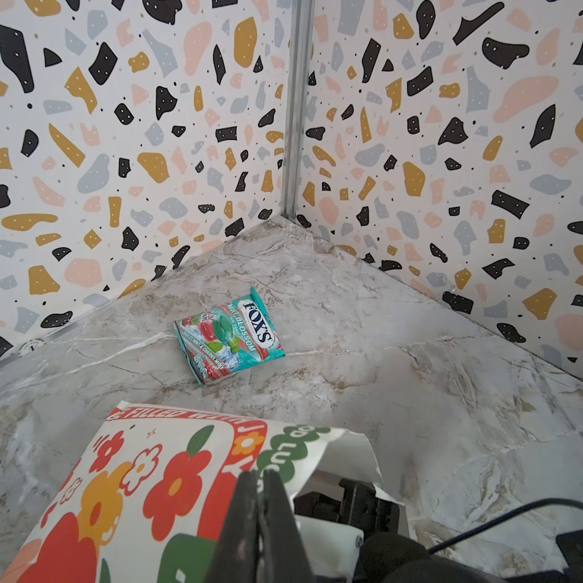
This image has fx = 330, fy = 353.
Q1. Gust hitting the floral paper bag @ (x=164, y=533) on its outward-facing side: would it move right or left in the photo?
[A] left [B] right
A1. B

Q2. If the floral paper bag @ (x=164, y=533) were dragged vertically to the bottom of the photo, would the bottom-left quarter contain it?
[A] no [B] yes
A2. B

